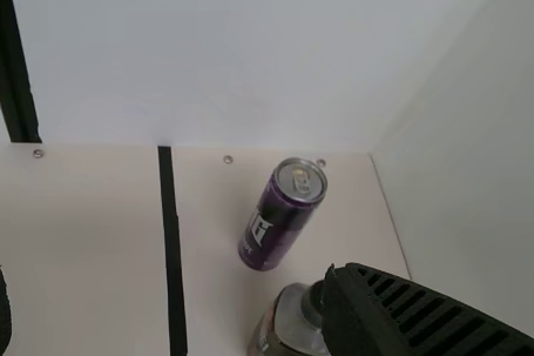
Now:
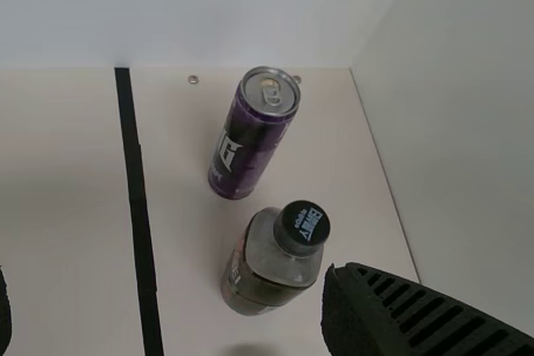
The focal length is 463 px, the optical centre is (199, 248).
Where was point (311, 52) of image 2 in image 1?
[336, 139]
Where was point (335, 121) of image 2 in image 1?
[356, 202]
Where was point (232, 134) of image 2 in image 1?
[265, 214]
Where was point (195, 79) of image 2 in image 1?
[230, 159]
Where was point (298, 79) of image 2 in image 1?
[323, 163]
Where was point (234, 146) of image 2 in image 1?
[265, 224]
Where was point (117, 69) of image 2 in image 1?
[160, 148]
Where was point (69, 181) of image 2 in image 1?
[113, 246]
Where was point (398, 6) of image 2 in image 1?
[415, 105]
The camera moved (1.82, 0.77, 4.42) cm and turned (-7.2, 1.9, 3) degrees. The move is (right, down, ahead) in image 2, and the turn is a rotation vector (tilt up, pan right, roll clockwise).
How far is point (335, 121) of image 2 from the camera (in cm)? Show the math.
Match in image 1: (356, 202)
Lens distortion: small
Without the rotation = (356, 202) rotated by (7.2, -1.9, -3) degrees = (338, 135)
Disparity in y = 135 − 121 = 14 px
Pixels from centre = 135 − 248 = -113 px
Depth = (focal length × move down − pixels from centre × move ahead) ÷ disparity = (463 × 0.77 − (-113) × 4.42) ÷ 14 = (356.51 − (-499.46)) ÷ 14 = 855.97 ÷ 14 = 61.1 cm
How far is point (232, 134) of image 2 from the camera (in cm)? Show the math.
Match in image 1: (265, 214)
Lens distortion: small
Without the rotation = (265, 214) rotated by (7.2, -1.9, -3) degrees = (247, 152)
Disparity in y = 152 − 134 = 18 px
Pixels from centre = 152 − 248 = -96 px
Depth = (focal length × move down − pixels from centre × move ahead) ÷ disparity = (463 × 0.77 − (-96) × 4.42) ÷ 18 = (356.51 − (-424.32)) ÷ 18 = 780.83 ÷ 18 = 43.4 cm
